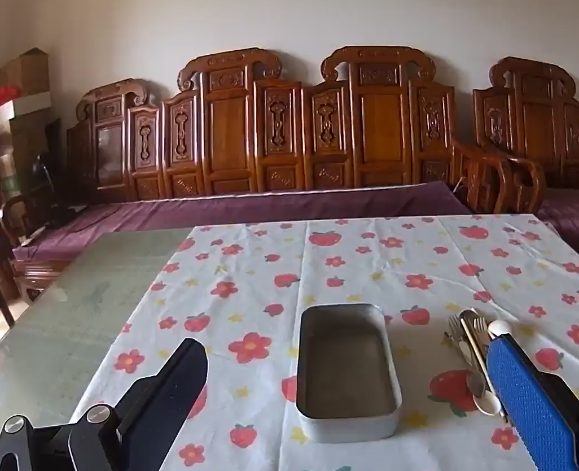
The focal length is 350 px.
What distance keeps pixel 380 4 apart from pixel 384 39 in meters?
0.180

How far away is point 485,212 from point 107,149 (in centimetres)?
184.7

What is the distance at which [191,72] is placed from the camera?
151.8 cm

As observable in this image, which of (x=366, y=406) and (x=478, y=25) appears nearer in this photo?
(x=366, y=406)

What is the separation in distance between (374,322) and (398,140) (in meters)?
1.155

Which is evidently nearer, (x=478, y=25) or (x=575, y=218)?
(x=575, y=218)

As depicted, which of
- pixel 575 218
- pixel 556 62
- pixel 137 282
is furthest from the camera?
pixel 556 62

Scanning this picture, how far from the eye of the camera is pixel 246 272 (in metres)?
0.738

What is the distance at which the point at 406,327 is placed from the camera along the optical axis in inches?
20.71

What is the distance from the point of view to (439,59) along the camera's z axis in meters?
1.367

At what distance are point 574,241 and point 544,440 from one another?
4.000ft

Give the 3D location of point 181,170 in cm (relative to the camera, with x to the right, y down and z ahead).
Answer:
(-53.8, -31.4, 163.7)

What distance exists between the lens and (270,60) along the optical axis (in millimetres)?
1453

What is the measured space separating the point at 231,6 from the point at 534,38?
1512 mm

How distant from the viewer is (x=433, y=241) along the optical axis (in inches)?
30.55

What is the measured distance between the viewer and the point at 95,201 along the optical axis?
1736 mm

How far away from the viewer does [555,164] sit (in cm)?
132.9

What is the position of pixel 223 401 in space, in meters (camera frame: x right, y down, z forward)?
(-0.098, 0.224, 0.434)

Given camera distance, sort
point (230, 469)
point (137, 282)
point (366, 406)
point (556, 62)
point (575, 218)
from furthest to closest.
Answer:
point (556, 62) > point (575, 218) > point (137, 282) > point (366, 406) > point (230, 469)

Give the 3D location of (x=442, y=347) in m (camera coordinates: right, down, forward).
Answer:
(0.229, 0.172, 0.471)

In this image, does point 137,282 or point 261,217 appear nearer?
point 137,282

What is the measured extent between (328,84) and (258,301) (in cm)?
117.1

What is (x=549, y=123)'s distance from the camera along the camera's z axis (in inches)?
51.07
